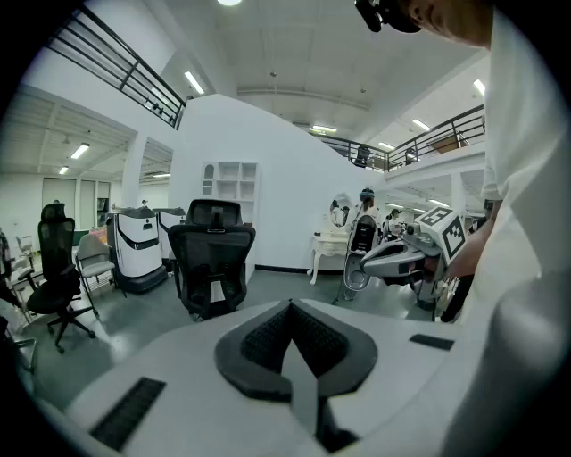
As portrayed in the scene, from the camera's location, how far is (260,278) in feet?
7.197

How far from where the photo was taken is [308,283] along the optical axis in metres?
2.152

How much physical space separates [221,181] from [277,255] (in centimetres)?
166.3

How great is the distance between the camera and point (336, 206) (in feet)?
7.787

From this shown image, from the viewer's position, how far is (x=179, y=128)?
2.110m

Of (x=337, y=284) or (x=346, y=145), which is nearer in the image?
(x=337, y=284)

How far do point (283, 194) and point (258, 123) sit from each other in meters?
1.485

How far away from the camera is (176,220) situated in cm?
191.3

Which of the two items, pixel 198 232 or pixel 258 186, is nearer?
pixel 198 232

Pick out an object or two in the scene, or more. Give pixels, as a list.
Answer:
- chair [211, 260]

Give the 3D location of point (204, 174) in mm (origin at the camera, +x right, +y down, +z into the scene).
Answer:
(-1437, -926, 2042)

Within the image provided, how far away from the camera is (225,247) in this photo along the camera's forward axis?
2.615 feet

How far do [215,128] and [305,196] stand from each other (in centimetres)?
226.9

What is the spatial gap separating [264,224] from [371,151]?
15.220 feet

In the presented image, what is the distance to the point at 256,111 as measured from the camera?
2.130 metres

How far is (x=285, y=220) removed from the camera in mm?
2390

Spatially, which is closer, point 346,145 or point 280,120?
point 280,120

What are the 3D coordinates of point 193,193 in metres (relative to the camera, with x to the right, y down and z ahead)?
(-1.839, -0.671, 2.277)
